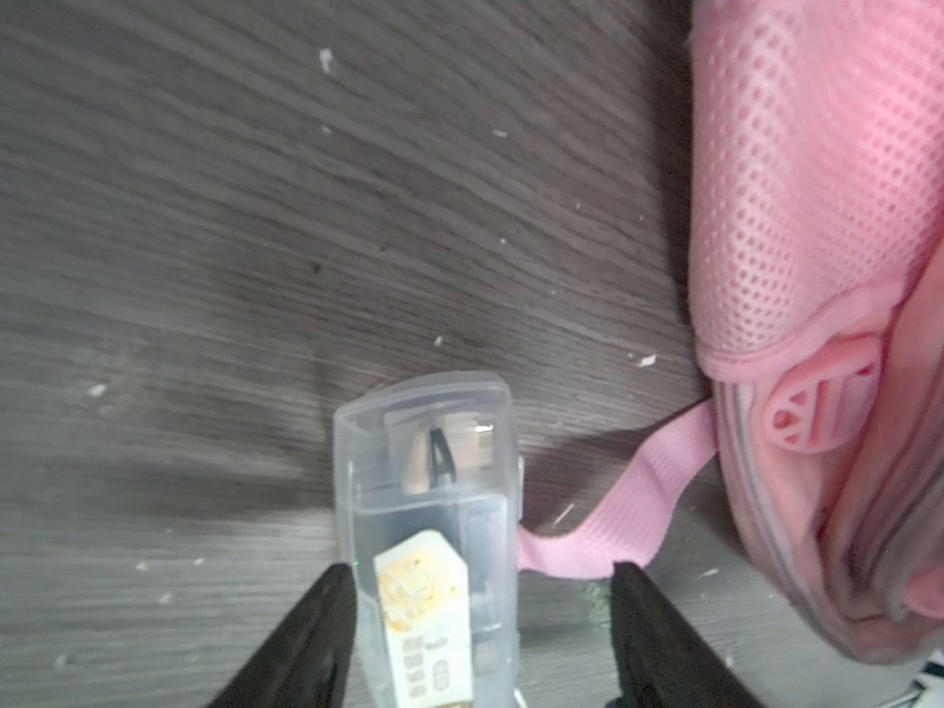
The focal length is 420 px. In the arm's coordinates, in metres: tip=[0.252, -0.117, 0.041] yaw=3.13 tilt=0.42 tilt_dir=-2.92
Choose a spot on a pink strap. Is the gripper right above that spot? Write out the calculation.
Pink strap: pixel (623, 530)
Going straight down, the gripper lands at: (427, 504)
Offset right in the picture ≈ 0.059 m
Offset up in the picture ≈ -0.017 m
Picture right, in the arm's axes = (cos(yaw), sin(yaw)) = (cos(3.13), sin(3.13)) = (-1.000, 0.012)
Picture up, in the arm's axes = (-sin(yaw), cos(yaw)) = (-0.012, -1.000)
Move = offset right × picture right + offset up × picture up = 0.059 × (-1.000, 0.012) + (-0.017) × (-0.012, -1.000) = (-0.059, 0.018) m
Goal = tip + move = (0.252, -0.117) + (-0.059, 0.018) = (0.193, -0.099) m
Distance to move = √((-0.059)² + 0.018²) = 0.062 m
Lined up (within 0.02 m)? 0.062 ≥ 0.02, so no
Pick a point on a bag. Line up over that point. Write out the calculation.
Bag: pixel (878, 269)
Going straight down, the gripper lands at: (427, 504)
Offset right in the picture ≈ 0.113 m
Offset up in the picture ≈ 0.060 m
Picture right, in the arm's axes = (cos(yaw), sin(yaw)) = (cos(3.13), sin(3.13)) = (-1.000, 0.012)
Picture up, in the arm's axes = (-sin(yaw), cos(yaw)) = (-0.012, -1.000)
Move = offset right × picture right + offset up × picture up = 0.113 × (-1.000, 0.012) + 0.060 × (-0.012, -1.000) = (-0.114, -0.059) m
Goal = tip + move = (0.252, -0.117) + (-0.114, -0.059) = (0.138, -0.176) m
Distance to move = √((-0.114)² + (-0.059)²) = 0.128 m
Lined up to begin with (within 0.02 m)? 0.128 ≥ 0.02, so no
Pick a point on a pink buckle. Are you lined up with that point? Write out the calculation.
Pink buckle: pixel (819, 403)
Going straight down, the gripper lands at: (427, 504)
Offset right in the picture ≈ 0.117 m
Offset up in the picture ≈ 0.020 m
Picture right, in the arm's axes = (cos(yaw), sin(yaw)) = (cos(3.13), sin(3.13)) = (-1.000, 0.012)
Picture up, in the arm's axes = (-sin(yaw), cos(yaw)) = (-0.012, -1.000)
Move = offset right × picture right + offset up × picture up = 0.117 × (-1.000, 0.012) + 0.020 × (-0.012, -1.000) = (-0.117, -0.019) m
Goal = tip + move = (0.252, -0.117) + (-0.117, -0.019) = (0.135, -0.136) m
Distance to move = √((-0.117)² + (-0.019)²) = 0.119 m
Lined up (within 0.02 m)? 0.119 ≥ 0.02, so no
